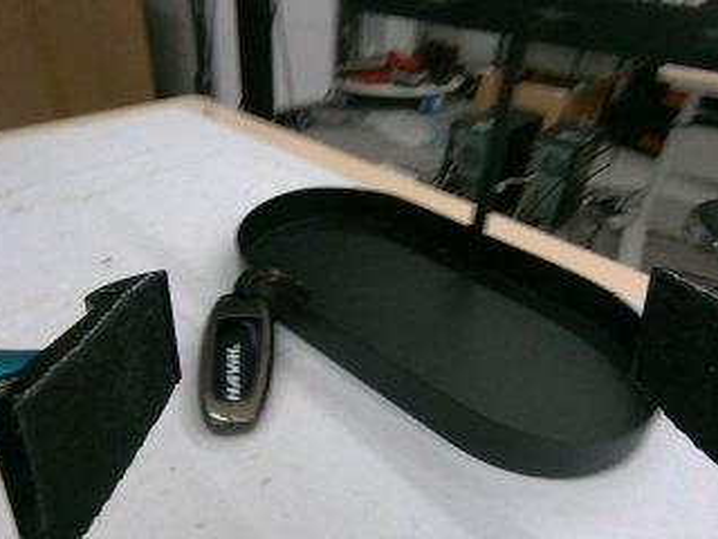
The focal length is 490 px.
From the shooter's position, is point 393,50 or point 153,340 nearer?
point 153,340

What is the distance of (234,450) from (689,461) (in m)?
0.23

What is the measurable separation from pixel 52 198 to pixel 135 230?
0.349 feet

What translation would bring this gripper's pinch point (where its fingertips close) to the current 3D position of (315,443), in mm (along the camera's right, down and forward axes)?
(-29, 81, 131)

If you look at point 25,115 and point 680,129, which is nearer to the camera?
point 680,129

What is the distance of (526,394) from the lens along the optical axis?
0.28 m

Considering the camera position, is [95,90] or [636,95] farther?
[636,95]

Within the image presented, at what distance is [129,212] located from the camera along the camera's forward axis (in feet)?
1.39

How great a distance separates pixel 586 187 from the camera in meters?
2.06

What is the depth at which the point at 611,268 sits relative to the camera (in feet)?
1.42

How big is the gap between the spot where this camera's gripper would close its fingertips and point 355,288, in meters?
0.24

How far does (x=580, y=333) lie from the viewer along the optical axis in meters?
0.33

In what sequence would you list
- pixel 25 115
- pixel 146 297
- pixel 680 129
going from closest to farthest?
1. pixel 146 297
2. pixel 680 129
3. pixel 25 115

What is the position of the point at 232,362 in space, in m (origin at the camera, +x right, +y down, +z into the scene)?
(-0.069, 0.051, 0.265)

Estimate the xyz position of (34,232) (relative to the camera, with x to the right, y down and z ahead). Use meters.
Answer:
(-0.262, -0.030, 0.388)

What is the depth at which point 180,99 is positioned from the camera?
0.77 metres

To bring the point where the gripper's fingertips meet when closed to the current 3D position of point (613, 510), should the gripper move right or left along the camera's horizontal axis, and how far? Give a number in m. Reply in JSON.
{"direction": "right", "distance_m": 0.110}

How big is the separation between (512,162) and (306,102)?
1.36 meters

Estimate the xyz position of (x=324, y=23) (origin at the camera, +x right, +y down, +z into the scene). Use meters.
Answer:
(-0.181, -1.277, 2.520)

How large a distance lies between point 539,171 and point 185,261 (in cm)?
155.7

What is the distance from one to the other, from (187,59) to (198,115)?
1.79m

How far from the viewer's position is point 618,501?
22.8cm

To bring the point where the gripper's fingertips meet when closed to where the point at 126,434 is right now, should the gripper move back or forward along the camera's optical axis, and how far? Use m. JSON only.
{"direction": "back", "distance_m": 0.038}

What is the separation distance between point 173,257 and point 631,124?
8.607 ft

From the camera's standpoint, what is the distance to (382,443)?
0.809 feet

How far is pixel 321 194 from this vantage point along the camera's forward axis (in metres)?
0.42

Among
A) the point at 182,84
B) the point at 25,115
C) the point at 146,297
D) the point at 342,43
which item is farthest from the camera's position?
the point at 342,43
